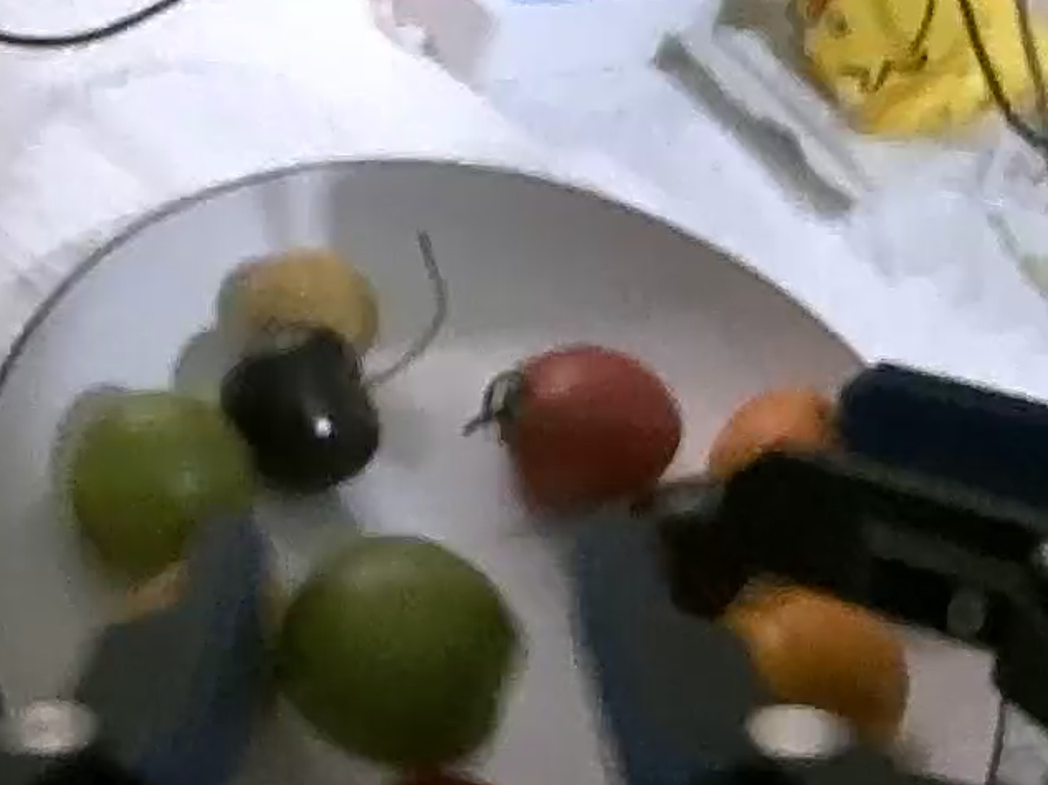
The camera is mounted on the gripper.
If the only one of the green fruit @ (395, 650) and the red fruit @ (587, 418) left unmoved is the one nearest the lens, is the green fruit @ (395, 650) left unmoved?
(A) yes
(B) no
A

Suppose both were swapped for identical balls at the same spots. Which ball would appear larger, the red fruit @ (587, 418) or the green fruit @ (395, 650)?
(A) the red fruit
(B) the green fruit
B

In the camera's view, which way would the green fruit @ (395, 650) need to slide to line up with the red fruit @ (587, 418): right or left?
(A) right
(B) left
A

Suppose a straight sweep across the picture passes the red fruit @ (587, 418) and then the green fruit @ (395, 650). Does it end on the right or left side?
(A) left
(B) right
A

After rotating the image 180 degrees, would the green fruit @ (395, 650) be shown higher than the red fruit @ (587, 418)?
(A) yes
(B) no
A

